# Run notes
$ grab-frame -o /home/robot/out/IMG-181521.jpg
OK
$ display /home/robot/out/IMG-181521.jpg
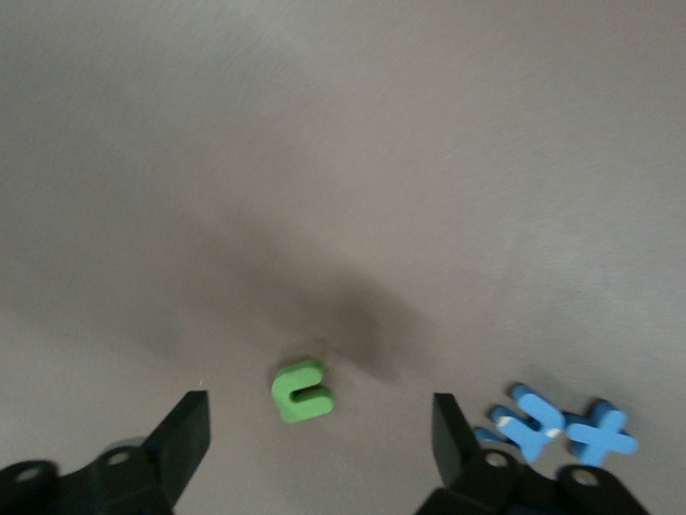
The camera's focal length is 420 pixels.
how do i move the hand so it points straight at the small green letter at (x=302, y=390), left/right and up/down Left 0.4 in, then up 0.1 in
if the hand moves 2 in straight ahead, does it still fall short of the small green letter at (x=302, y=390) No
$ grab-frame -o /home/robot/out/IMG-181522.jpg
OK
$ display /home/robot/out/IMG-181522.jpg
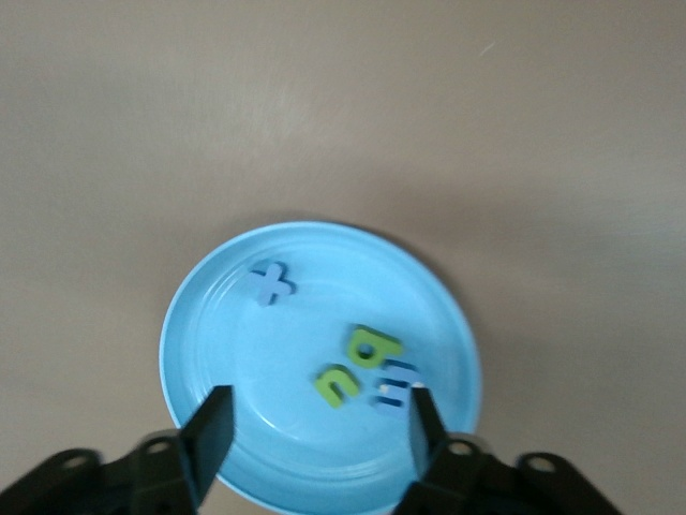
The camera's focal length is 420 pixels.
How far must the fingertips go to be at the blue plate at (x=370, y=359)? 3.9 in
